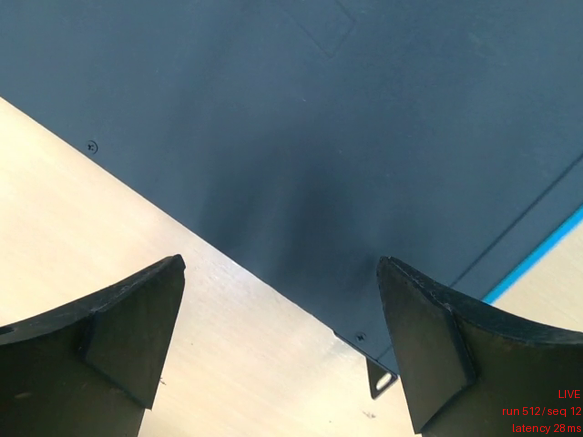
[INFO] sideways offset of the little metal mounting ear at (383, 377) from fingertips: right by 2.1in
